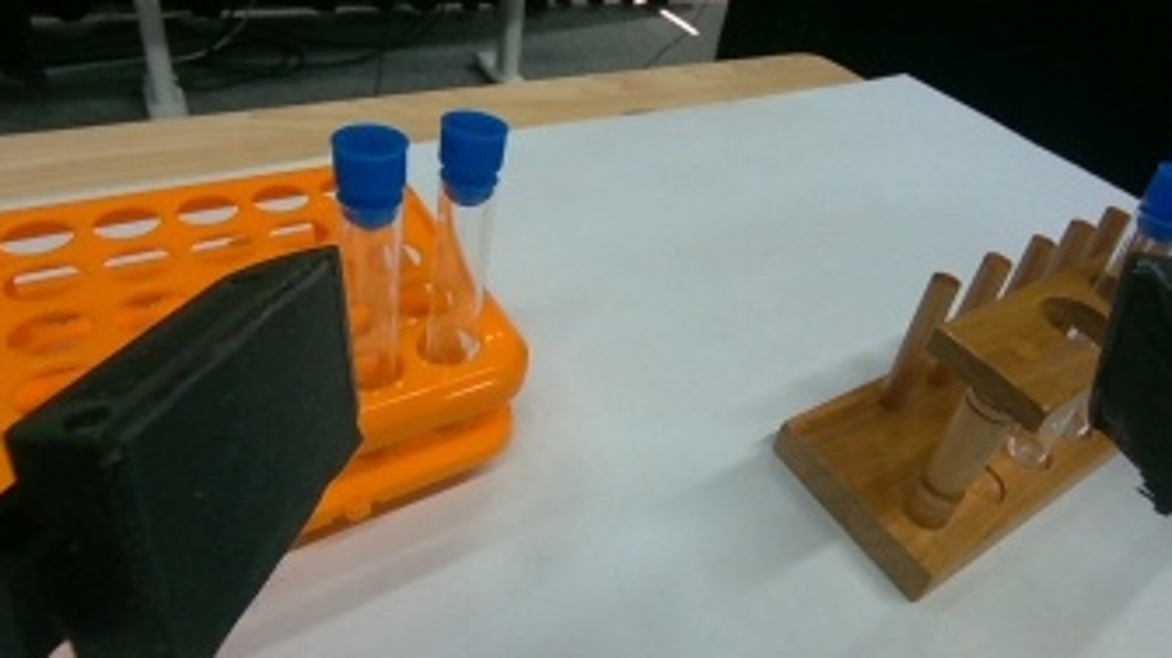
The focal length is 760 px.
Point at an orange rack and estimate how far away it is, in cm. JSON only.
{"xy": [47, 281], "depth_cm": 21.1}
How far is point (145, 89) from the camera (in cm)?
158.9
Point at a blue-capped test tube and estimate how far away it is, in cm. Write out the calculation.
Location: (474, 131)
Endpoints: (435, 234), (491, 239)
Apparent size = √((491 − 435)² + (239 − 234)²) = 56 px
Physical size ≈ 1.4 cm
Depth = focal length × physical size / apparent size = 760 × 1.4 / 56 = 19.0 cm
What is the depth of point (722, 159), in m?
0.451
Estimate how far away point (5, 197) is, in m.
0.330
